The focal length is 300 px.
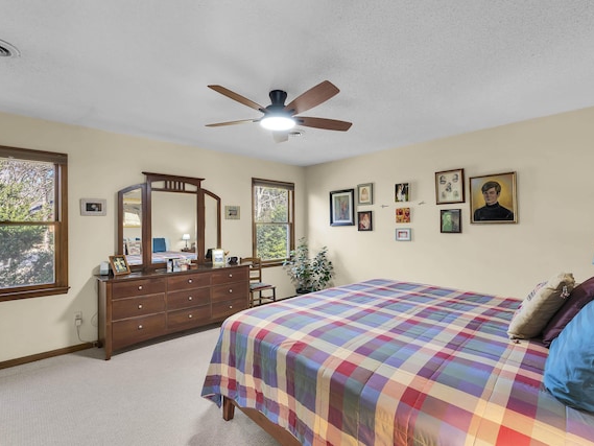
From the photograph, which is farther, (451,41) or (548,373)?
(451,41)

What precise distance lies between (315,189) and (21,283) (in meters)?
4.26

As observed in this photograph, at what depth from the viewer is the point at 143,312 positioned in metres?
3.42

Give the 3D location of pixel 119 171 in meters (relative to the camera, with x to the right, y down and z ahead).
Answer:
(-2.19, -0.63, 3.76)

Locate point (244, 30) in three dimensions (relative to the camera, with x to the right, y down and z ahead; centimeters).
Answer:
(-31, -113, 179)

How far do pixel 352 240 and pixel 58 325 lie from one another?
13.2 ft

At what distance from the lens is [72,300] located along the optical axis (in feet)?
11.2

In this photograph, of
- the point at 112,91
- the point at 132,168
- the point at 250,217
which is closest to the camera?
the point at 112,91

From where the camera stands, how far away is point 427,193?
164 inches

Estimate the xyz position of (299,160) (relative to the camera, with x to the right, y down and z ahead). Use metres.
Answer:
(0.04, -1.09, 5.27)

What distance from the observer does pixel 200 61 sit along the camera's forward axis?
2109 millimetres

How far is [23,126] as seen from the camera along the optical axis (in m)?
3.14

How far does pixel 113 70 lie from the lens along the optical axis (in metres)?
2.23

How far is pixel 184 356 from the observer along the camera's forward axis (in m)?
3.21

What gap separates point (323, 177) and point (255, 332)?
4.00m

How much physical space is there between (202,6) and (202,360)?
299 cm

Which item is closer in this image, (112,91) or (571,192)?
(112,91)

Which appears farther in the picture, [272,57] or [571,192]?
[571,192]

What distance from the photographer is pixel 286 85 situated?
2.45 metres

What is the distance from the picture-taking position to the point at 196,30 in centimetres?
179

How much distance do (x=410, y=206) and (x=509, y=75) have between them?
2.20m

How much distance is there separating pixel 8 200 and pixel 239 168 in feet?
9.13

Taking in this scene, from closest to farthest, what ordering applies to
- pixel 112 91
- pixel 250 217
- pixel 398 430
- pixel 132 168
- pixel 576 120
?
pixel 398 430 → pixel 112 91 → pixel 576 120 → pixel 132 168 → pixel 250 217
